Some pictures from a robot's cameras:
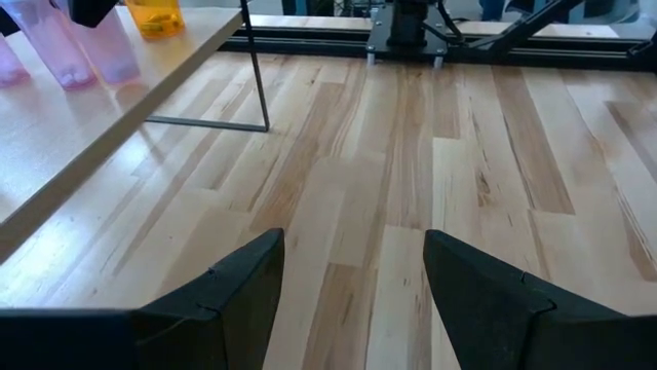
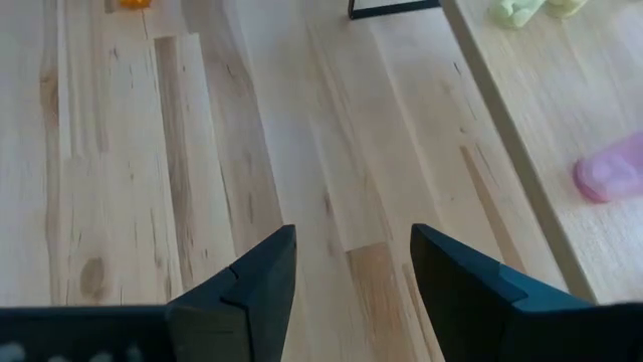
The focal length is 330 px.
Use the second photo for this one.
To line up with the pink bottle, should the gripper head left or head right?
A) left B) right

B)

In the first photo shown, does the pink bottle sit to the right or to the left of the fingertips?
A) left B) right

A)

